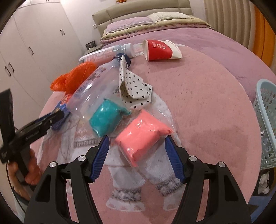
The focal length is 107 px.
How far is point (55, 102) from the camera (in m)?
0.254
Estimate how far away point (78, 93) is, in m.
0.150
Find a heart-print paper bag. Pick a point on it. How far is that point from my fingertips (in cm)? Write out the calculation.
Where the fingertips would meet: pixel (139, 141), depth: about 12.9 cm
Heart-print paper bag: pixel (133, 86), depth: about 15.0 cm
Ahead = object depth - fingertip depth = 15.0 - 12.9 = 2.1 cm
Right of the fingertips: about -0.9 cm
Down from the fingertips: about -7.3 cm
Total distance = sqrt(ahead^2 + right^2 + down^2) = sqrt(2.1^2 + (-0.9)^2 + (-7.3)^2) = 7.6 cm
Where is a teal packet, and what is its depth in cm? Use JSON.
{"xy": [105, 119], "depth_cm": 13.5}
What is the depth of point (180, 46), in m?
0.234
